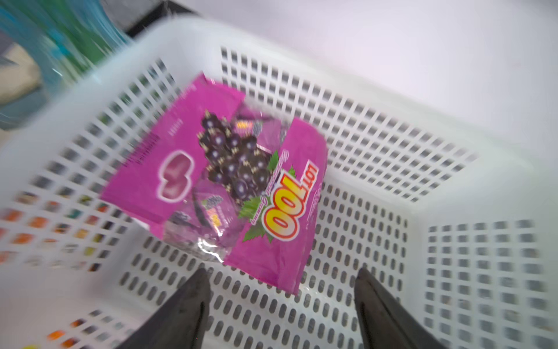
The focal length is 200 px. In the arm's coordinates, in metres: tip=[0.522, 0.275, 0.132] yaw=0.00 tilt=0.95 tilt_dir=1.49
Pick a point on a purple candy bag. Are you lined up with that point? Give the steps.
Purple candy bag: pixel (211, 169)
Where the gripper would land if lowered straight down: (273, 281)
Offset right in the image ≈ -0.053 m
Offset up in the image ≈ 0.075 m
Image right, in the arm's axes = (cos(yaw), sin(yaw)) = (cos(0.00), sin(0.00)) = (1.000, 0.000)
Image up, in the arm's axes = (-sin(yaw), cos(yaw)) = (0.000, 1.000)
Move = offset right * image right + offset up * image up = -0.053 * (1.000, 0.000) + 0.075 * (0.000, 1.000) = (-0.053, 0.075) m
Target = tip + move = (0.522, 0.275) + (-0.053, 0.075) = (0.469, 0.350) m
Length of the move = sqrt((-0.053)^2 + 0.075^2) = 0.092 m
Lined up (within 0.02 m)? 0.092 >= 0.02, so no
